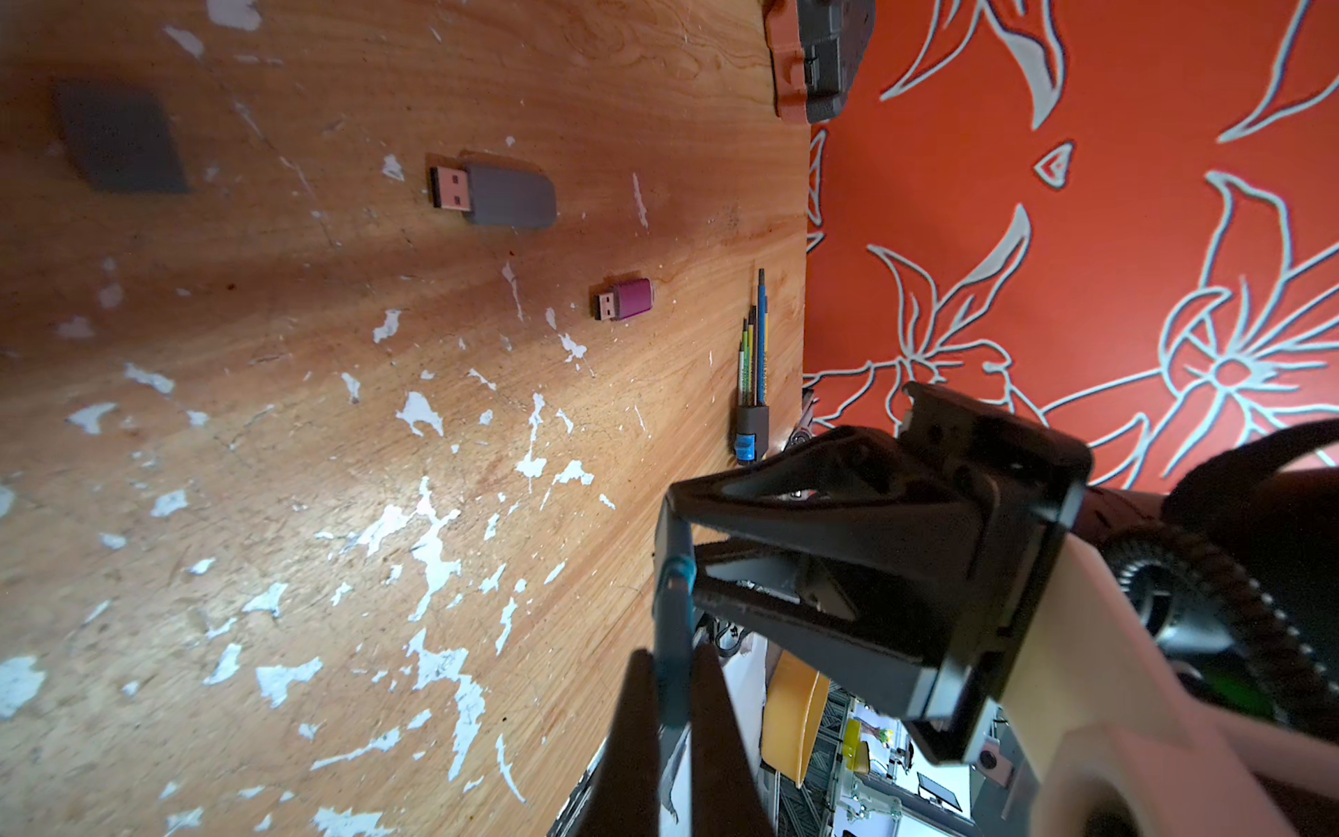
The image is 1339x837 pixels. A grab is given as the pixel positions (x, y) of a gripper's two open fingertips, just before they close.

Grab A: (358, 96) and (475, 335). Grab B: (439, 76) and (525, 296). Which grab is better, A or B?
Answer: B

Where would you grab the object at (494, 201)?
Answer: [[487, 135], [499, 259]]

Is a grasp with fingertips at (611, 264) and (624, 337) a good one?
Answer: Yes

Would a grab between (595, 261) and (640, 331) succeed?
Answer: No

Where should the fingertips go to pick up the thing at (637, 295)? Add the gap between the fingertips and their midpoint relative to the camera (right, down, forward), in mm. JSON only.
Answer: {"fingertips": [[618, 259], [621, 338]], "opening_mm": 38, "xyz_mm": [-30, -52, 246]}

